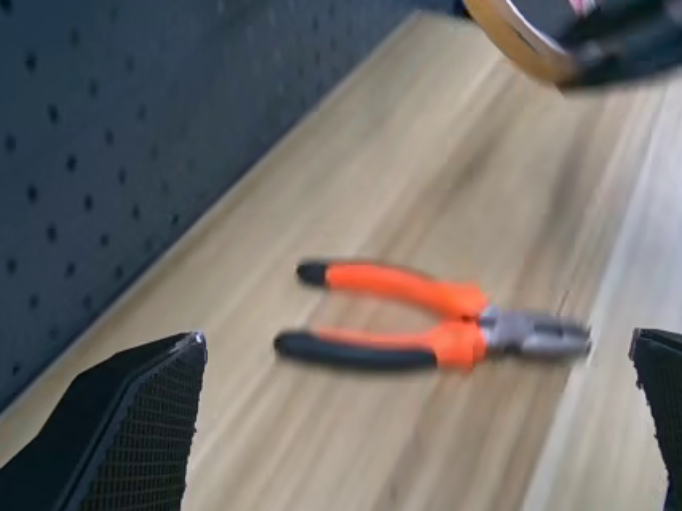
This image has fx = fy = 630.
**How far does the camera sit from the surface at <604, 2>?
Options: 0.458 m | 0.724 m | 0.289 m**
0.289 m

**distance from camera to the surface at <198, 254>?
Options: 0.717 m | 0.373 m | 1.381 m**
0.373 m

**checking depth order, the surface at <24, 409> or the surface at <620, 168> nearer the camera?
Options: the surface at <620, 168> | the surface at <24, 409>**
the surface at <24, 409>

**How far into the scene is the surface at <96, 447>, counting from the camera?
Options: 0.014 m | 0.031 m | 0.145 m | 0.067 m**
0.067 m

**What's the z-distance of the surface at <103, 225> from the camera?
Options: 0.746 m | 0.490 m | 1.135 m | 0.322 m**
0.322 m

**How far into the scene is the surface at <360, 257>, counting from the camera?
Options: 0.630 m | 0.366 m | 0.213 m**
0.366 m

